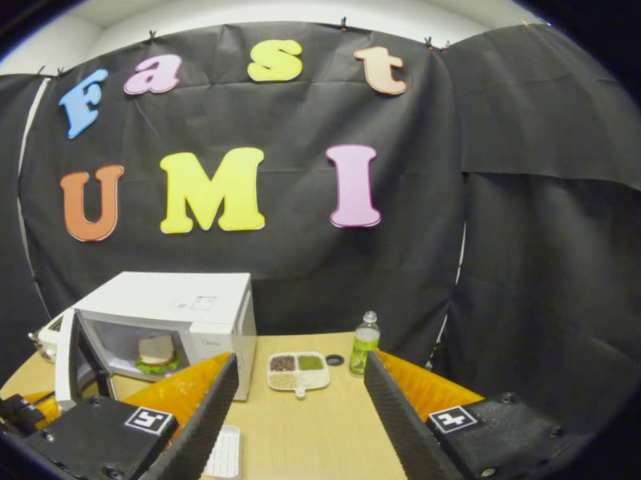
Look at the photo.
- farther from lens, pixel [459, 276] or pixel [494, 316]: pixel [459, 276]
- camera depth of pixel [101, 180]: 25 in
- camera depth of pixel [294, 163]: 32 in
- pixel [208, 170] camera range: 31 in
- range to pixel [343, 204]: 33 in
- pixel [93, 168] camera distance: 24 in
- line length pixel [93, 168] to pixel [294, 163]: 29 in
